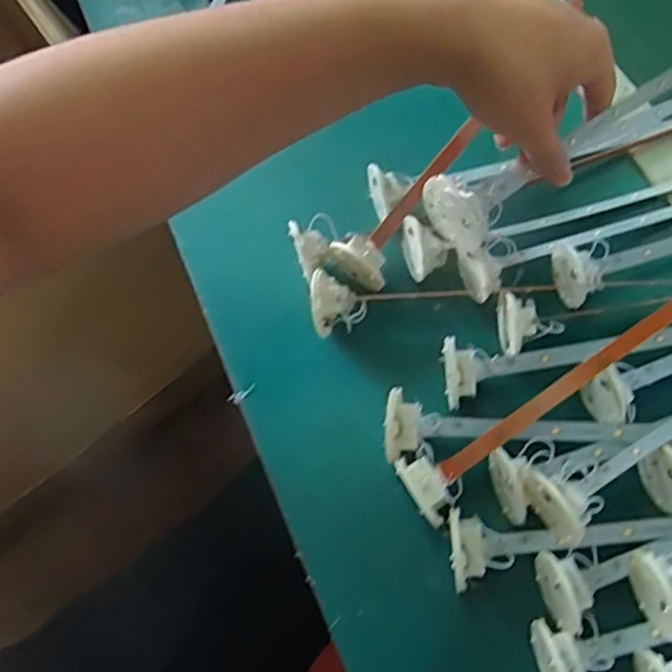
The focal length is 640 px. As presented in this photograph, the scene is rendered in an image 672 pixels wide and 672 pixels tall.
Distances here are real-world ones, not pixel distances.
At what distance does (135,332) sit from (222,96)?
0.319 m

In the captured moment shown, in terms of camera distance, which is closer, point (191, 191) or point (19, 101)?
point (19, 101)

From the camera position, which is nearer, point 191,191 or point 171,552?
point 191,191

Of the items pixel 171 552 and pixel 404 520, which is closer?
pixel 404 520

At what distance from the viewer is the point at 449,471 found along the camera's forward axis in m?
0.320

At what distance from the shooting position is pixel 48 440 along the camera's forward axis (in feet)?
1.880

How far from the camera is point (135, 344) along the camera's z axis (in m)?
0.562

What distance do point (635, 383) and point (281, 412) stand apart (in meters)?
0.204

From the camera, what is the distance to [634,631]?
0.924 feet

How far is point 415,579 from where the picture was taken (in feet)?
1.070

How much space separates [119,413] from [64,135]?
36.5 cm

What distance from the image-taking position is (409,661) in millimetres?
312

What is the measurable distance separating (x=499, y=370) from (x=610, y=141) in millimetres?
197

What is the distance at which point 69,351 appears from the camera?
0.538 m

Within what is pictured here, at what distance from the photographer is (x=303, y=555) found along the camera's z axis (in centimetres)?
34.0

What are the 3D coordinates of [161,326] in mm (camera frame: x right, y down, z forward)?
(-142, -7, 563)

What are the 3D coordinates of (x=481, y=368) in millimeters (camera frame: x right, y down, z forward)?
(81, 18, 345)

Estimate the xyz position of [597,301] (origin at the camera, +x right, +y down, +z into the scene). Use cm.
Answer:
(15.4, -2.0, 35.4)

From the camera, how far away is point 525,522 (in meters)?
0.311

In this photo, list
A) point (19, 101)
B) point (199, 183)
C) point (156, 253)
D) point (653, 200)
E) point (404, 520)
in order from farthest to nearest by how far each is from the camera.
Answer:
1. point (156, 253)
2. point (653, 200)
3. point (404, 520)
4. point (199, 183)
5. point (19, 101)

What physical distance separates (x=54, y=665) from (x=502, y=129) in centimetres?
50.6

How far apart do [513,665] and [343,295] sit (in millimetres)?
212

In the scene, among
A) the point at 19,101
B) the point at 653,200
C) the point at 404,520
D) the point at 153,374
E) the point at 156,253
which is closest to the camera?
the point at 19,101
